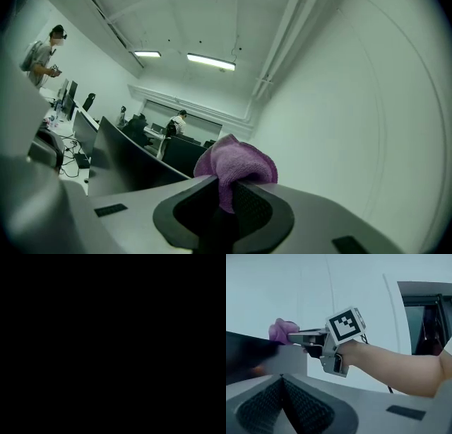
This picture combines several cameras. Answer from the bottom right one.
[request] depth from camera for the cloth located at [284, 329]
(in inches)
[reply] Maybe 12.6 inches.
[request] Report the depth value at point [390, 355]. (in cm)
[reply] The depth is 30.5 centimetres.
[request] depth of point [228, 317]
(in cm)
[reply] Point [228, 317] sits about 94.2 centimetres away.
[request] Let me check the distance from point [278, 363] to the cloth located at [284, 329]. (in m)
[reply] Somewhere around 0.102 metres.
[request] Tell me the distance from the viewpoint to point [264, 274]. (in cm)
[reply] The camera is 101.2 centimetres from point [264, 274].
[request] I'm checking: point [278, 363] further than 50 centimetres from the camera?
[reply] No
